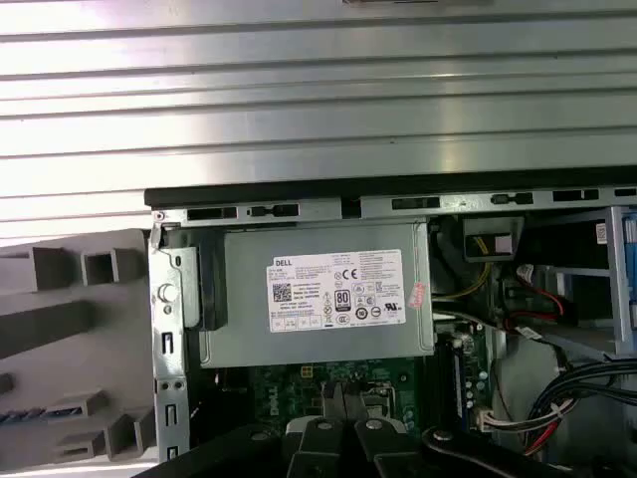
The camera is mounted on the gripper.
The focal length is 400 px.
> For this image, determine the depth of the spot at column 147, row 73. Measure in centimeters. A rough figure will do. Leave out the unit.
38
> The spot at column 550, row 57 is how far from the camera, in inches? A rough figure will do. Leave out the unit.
15
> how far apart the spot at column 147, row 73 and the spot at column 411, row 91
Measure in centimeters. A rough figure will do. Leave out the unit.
26
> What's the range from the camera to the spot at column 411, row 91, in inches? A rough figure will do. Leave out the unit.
15
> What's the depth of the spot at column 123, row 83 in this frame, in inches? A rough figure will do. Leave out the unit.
15
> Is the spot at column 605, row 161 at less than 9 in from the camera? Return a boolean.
false
